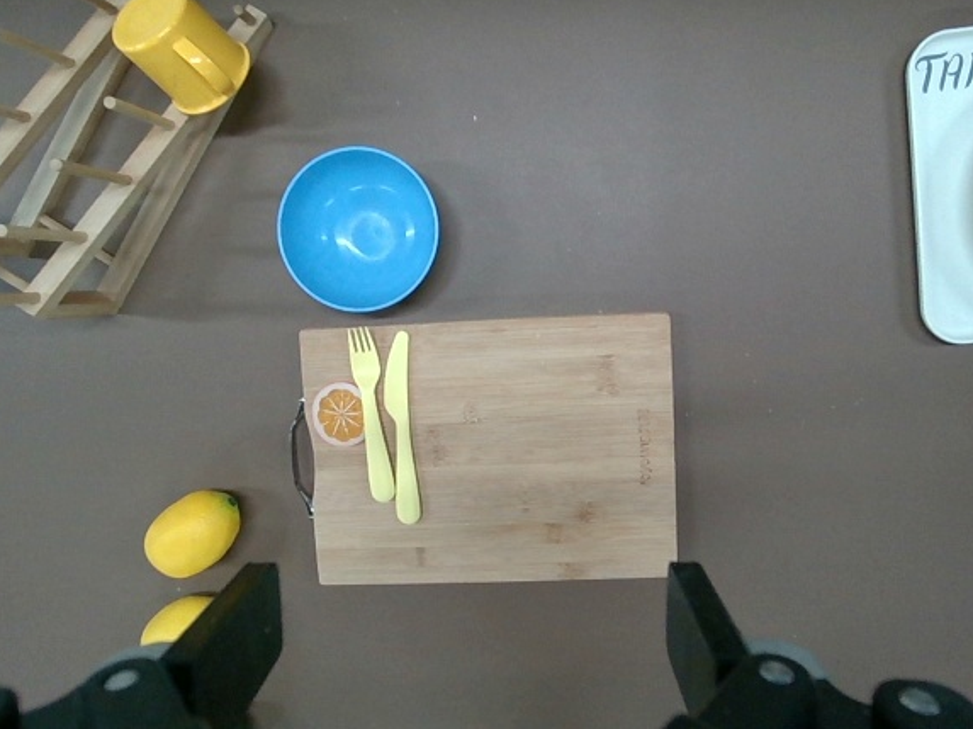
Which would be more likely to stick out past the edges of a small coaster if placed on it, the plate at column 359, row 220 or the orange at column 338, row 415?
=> The plate
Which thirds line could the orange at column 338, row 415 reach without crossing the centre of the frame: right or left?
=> Left
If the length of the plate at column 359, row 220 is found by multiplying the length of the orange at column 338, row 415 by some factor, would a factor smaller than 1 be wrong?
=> Yes
